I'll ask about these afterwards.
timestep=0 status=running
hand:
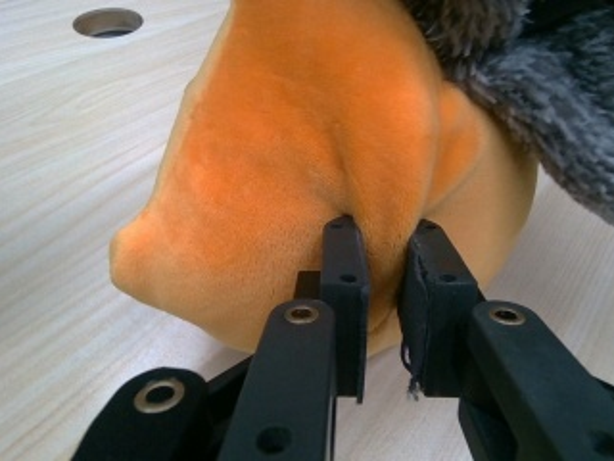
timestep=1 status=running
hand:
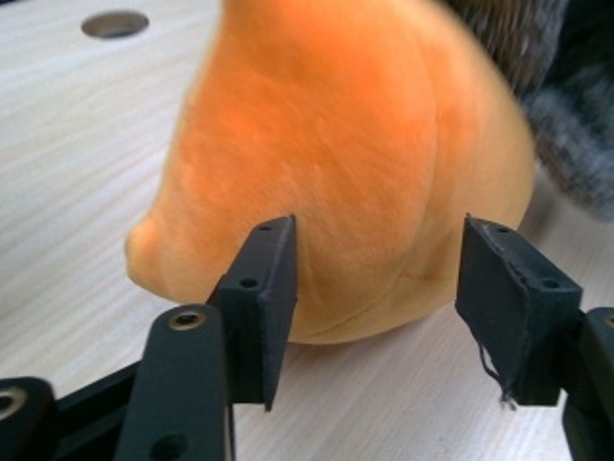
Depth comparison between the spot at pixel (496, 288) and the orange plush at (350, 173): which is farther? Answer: The orange plush at (350, 173)
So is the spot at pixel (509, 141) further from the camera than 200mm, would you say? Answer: No
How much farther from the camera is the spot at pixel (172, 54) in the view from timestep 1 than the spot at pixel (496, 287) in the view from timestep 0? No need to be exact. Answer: 126mm
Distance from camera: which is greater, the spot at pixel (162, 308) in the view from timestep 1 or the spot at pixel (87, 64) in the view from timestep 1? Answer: The spot at pixel (87, 64) in the view from timestep 1
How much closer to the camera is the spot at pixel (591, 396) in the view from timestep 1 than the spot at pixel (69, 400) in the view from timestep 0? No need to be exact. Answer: 94mm
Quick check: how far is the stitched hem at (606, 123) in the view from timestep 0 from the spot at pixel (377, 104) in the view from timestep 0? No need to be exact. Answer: 66mm
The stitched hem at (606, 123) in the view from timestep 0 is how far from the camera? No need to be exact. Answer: 104mm
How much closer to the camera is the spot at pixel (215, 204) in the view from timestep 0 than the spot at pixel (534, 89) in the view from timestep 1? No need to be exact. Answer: 39mm
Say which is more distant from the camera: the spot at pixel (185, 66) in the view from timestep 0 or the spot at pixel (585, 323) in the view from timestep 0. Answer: The spot at pixel (185, 66) in the view from timestep 0
